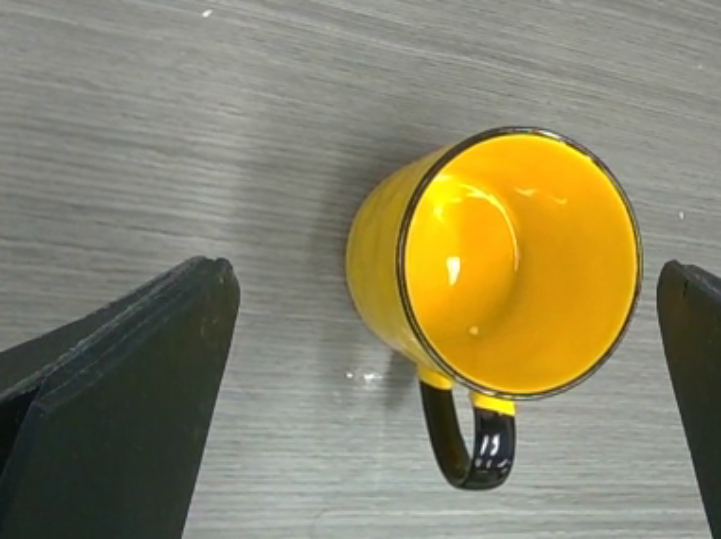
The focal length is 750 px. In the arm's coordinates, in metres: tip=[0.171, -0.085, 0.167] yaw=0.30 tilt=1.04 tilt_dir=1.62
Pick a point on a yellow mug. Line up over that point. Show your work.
Yellow mug: at (494, 250)
Going straight down, the gripper lands at: (297, 280)
Error right in the picture: about 0.081 m
Error up in the picture: about 0.013 m
Picture right, in the arm's axes = (cos(yaw), sin(yaw)) = (cos(0.30), sin(0.30)) = (0.955, 0.296)
Picture up, in the arm's axes = (-sin(yaw), cos(yaw)) = (-0.296, 0.955)
Move = error right * picture right + error up * picture up = 0.081 * (0.955, 0.296) + 0.013 * (-0.296, 0.955) = (0.074, 0.036) m
Target = tip + move = (0.171, -0.085) + (0.074, 0.036) = (0.245, -0.049) m
Distance to move = sqrt(0.074^2 + 0.036^2) = 0.082 m
Lined up before the move (within 0.02 m)? 0.082 >= 0.02, so no
